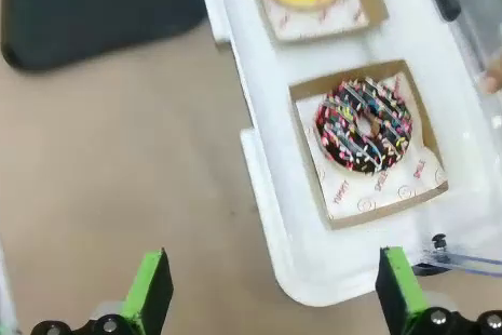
> left or right: which way should the donut at (371, 152) move to be centred horizontally in the shot? Answer in JSON.
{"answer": "left"}
> Up or down: where is the donut at (371, 152) in the image relative to the shallow brown cardboard holder at (379, 71)? Answer in JSON.
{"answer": "down"}
> Is the donut at (371, 152) narrower than 5 cm or not? Answer in JSON.
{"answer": false}
